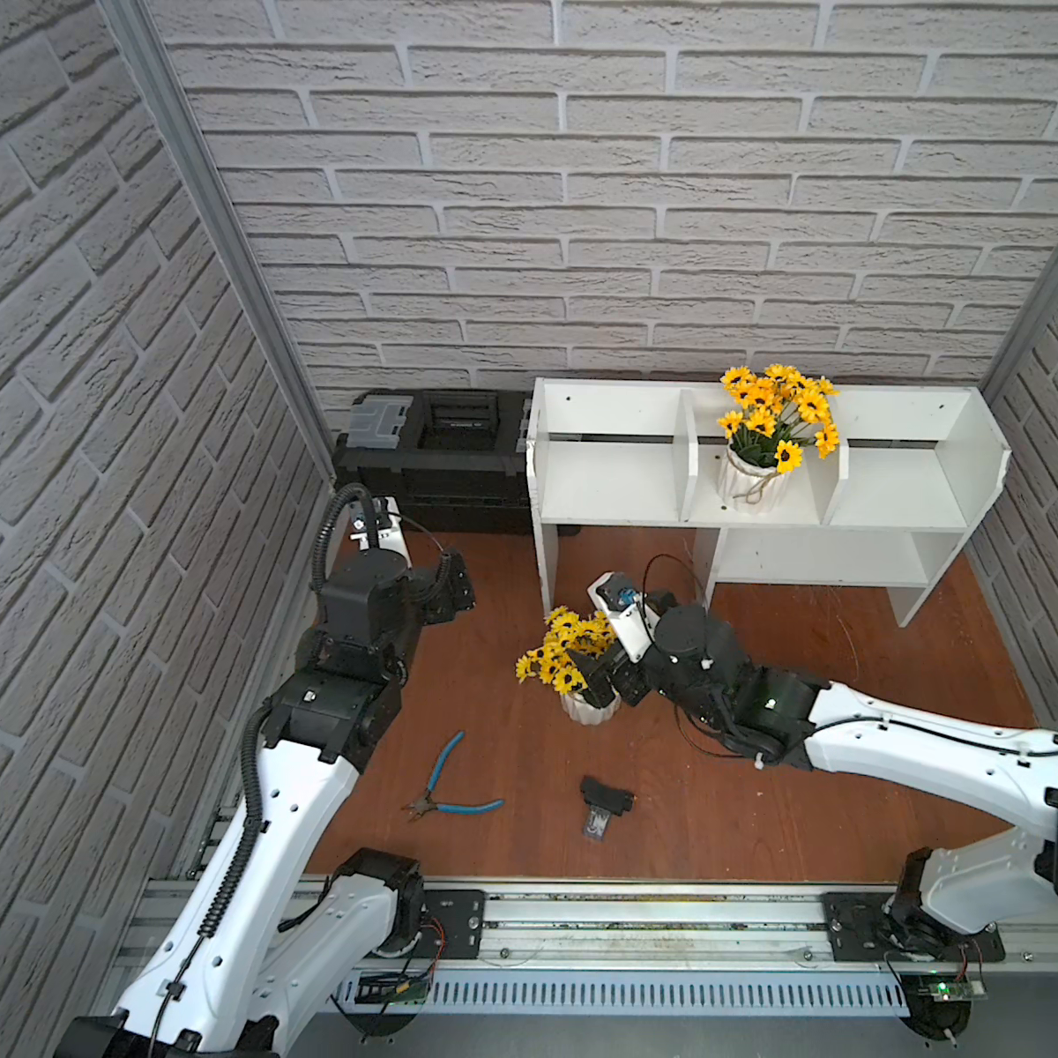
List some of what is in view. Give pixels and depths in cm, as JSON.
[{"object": "white wooden shelf unit", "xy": [910, 469], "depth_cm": 90.2}, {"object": "small black gadget", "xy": [603, 804], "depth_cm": 83.5}, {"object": "white ventilation grille", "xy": [667, 994], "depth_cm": 72.1}, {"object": "black plastic toolbox", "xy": [443, 460], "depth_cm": 101.0}, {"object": "blue handled pliers", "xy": [427, 805], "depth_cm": 84.0}]
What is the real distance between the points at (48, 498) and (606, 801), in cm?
70.2
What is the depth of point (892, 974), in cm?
71.2
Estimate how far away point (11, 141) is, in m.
0.580
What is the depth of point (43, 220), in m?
0.614
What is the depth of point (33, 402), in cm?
60.5
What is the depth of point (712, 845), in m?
0.822
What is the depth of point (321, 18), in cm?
72.6
